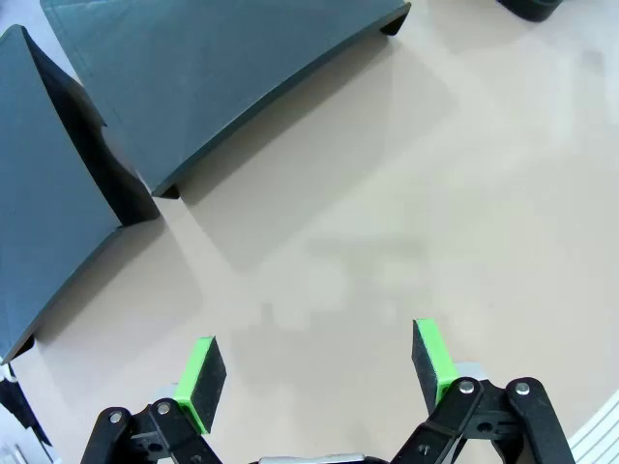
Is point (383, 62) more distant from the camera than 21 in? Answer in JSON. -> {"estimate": false}
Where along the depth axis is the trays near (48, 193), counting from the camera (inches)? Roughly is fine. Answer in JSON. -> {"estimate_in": 8}
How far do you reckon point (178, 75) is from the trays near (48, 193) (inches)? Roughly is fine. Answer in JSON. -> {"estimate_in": 5}
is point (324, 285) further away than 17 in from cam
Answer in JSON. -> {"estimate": false}
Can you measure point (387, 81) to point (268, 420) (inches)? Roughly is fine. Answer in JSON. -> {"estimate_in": 11}
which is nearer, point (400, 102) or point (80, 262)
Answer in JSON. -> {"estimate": "point (80, 262)"}
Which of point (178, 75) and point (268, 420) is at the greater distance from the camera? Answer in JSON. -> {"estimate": "point (268, 420)"}
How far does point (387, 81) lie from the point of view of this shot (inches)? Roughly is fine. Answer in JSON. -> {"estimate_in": 10}
